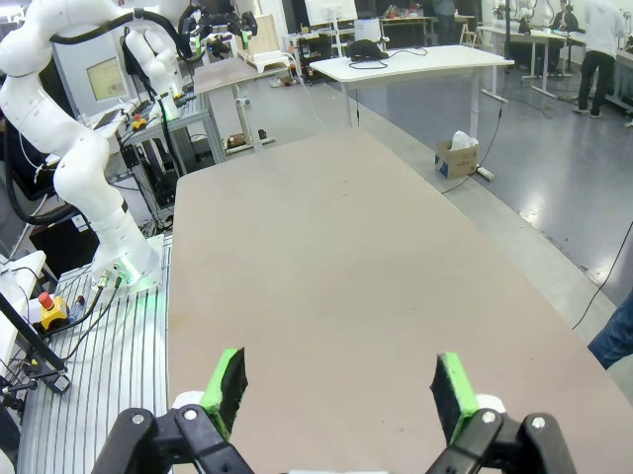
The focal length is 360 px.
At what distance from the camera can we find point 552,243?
1.85 meters

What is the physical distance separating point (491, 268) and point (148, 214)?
257.4cm

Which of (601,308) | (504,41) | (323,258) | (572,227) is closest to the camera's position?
(323,258)

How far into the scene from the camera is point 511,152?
9.080 ft

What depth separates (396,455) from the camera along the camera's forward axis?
0.36 metres

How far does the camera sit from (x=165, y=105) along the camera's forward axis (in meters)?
2.08

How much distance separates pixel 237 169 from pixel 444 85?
4.38m

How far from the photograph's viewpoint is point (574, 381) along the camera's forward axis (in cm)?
37.5

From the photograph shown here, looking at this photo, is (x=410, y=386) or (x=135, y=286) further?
(x=135, y=286)

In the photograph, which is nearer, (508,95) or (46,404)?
(46,404)

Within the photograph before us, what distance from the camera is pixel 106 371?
68.2 centimetres

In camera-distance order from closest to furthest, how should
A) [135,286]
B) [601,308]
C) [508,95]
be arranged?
[135,286], [601,308], [508,95]

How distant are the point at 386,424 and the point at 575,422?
0.843 feet

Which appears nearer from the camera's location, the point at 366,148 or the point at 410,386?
the point at 410,386

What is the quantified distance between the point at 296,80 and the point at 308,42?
2.271 feet

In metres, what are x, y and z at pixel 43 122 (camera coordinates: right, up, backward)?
(-0.608, 0.275, -0.585)

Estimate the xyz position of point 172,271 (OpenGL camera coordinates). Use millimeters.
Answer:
(-301, -51, -697)

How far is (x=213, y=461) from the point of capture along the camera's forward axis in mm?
74

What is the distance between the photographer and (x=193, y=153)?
2.75 m

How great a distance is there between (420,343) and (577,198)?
2.49m

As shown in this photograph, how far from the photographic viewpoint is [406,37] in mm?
5357

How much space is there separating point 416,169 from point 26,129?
101.82 inches

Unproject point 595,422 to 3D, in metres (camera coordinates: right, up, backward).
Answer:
(0.366, -0.231, -0.320)
